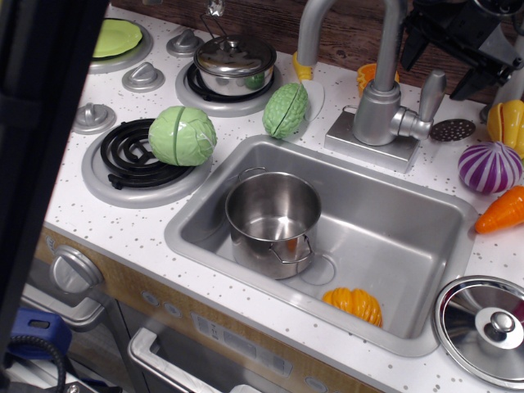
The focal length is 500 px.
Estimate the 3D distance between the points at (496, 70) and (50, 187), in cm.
38.7
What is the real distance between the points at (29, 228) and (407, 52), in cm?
38.8
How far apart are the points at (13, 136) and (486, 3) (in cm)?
34.7
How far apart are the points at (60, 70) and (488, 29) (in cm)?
34.7
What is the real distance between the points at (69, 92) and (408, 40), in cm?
36.6
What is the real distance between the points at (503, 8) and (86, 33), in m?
0.330
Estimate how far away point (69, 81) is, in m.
0.151
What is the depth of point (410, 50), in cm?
45.5
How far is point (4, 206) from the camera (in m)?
0.160
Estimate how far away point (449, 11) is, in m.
0.423
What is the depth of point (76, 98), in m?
0.155
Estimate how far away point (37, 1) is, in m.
0.132
